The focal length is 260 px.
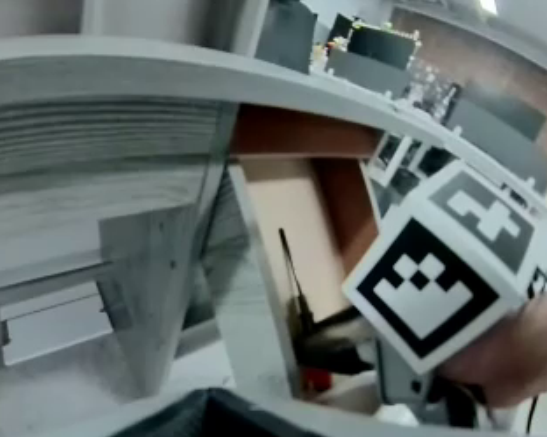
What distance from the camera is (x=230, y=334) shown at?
0.658 ft

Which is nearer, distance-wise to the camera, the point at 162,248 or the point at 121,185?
the point at 121,185

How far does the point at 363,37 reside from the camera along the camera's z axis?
2167mm

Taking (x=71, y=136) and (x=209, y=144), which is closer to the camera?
(x=71, y=136)

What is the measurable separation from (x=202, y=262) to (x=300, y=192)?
0.144 meters

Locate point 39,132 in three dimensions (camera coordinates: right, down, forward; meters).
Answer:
(-0.081, -0.035, 0.071)

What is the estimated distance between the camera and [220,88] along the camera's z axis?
8.1cm

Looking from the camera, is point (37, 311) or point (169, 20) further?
point (169, 20)

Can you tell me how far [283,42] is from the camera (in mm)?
884

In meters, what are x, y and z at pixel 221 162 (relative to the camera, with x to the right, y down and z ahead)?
(-0.030, -0.034, 0.158)

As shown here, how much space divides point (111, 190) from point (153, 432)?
0.350 feet

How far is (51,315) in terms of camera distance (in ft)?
1.117

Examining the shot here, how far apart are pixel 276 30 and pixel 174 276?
94.6 cm

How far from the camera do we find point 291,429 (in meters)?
0.066

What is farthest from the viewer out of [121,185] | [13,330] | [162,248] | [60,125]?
[13,330]

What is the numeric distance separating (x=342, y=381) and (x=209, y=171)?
0.229m

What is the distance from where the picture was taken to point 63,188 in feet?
0.303

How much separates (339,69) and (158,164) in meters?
2.662

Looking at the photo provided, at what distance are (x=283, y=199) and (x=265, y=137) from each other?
10.9 centimetres

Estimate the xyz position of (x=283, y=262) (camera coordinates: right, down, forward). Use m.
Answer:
(0.010, 0.042, 0.257)

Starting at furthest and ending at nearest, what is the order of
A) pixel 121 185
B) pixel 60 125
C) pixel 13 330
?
1. pixel 13 330
2. pixel 121 185
3. pixel 60 125

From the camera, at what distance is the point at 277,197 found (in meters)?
0.275

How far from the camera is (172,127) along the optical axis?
4.58 inches
